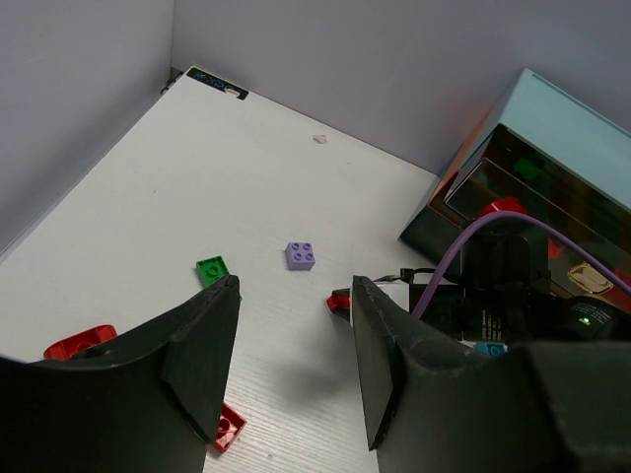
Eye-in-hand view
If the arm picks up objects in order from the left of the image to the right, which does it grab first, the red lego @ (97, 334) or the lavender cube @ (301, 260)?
The red lego
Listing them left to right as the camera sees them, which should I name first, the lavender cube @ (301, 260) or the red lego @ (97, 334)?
The red lego
